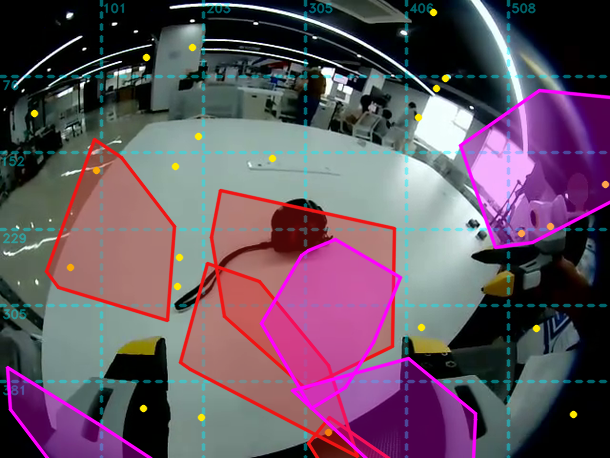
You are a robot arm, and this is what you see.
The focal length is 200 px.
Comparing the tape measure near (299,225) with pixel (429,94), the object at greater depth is pixel (429,94).
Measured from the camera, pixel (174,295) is 239 mm away.
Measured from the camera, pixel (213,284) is 266 mm away.
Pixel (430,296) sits 351 mm from the camera.
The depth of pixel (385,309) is 304 mm.
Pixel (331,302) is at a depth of 292 mm.
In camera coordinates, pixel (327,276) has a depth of 327 mm.
